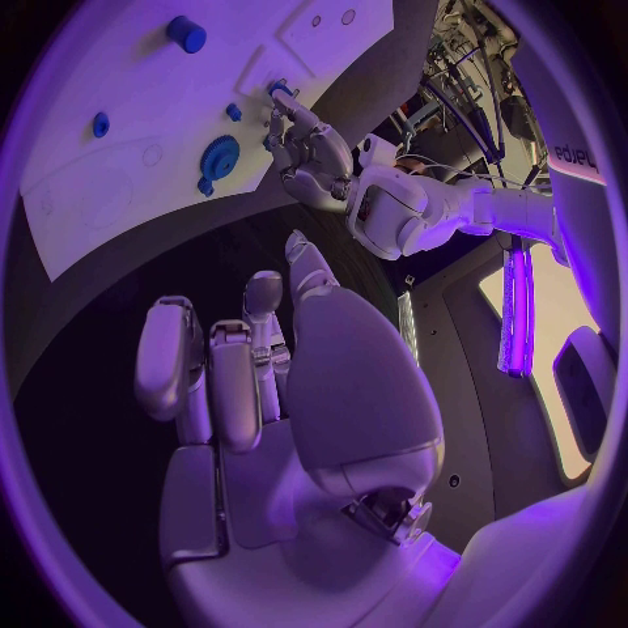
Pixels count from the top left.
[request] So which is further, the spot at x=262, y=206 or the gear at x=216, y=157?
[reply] Of the spot at x=262, y=206 and the gear at x=216, y=157, the one sitting further away is the spot at x=262, y=206.
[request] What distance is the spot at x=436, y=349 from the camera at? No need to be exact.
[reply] The spot at x=436, y=349 sits 154 centimetres from the camera.
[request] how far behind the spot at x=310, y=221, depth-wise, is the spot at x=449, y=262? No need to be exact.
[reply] With the spot at x=310, y=221 set to zero depth, the spot at x=449, y=262 sits at 96 centimetres.
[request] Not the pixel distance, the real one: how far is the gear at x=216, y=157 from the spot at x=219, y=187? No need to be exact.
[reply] Taking depth into account, the gear at x=216, y=157 and the spot at x=219, y=187 are 8 centimetres apart.
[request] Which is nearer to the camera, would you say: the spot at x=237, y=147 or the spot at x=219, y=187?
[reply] Comparing how far the spot at x=237, y=147 and the spot at x=219, y=187 are from the camera, the nearer is the spot at x=237, y=147.
